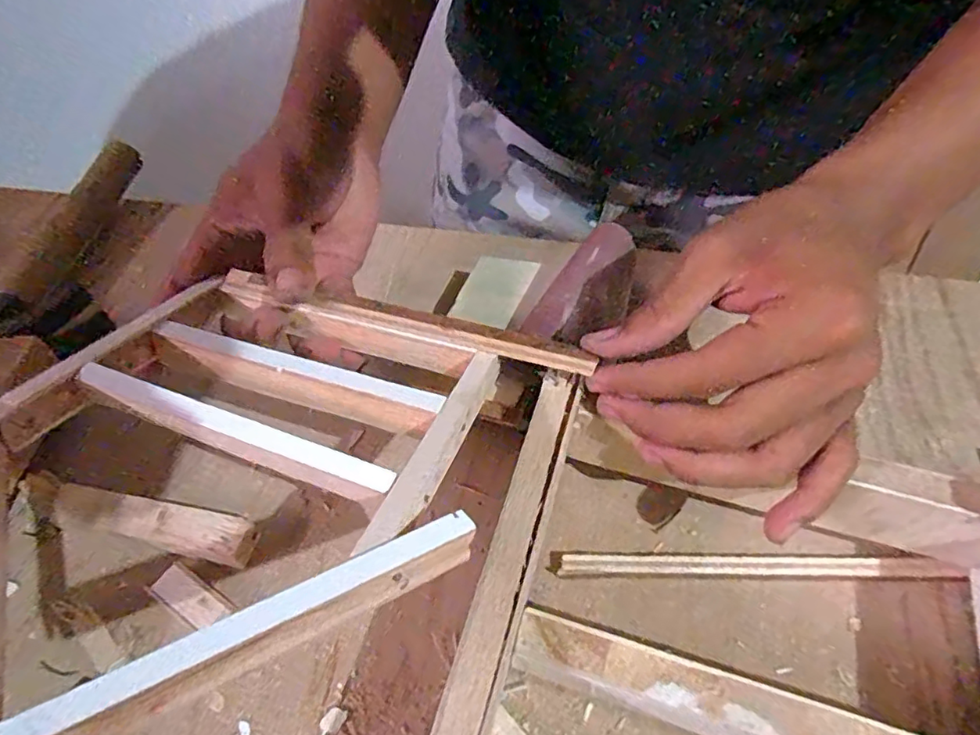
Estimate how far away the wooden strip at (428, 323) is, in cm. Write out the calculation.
Edges: (224, 292), (594, 371)
Physical size ≈ 17.2 cm
Size in the image = √((594 − 224)² + (371 − 292)²) = 378 px
Focal length ≈ 570 px
Depth = focal length × physical size / size in the image = 570 × 17.2 / 378 = 25.9 cm
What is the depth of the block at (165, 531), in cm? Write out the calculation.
Edges: (52, 499), (253, 547)
Physical size ≈ 10.3 cm
Size in the image = √((253 − 52)² + (547 − 499)²) = 207 px
Depth = focal length × physical size / size in the image = 570 × 10.3 / 207 = 28.4 cm
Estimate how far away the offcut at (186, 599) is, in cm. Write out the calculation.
Edges: (163, 572), (222, 619)
Physical size ≈ 3.5 cm
Size in the image = √((222 − 163)² + (619 − 572)²) = 75 px
Depth = focal length × physical size / size in the image = 570 × 3.5 / 75 = 26.6 cm
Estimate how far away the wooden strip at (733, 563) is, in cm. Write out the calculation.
Edges: (551, 566), (958, 569)
Physical size ≈ 18.9 cm
Size in the image = √((958 − 551)² + (569 − 566)²) = 407 px
Depth = focal length × physical size / size in the image = 570 × 18.9 / 407 = 26.5 cm
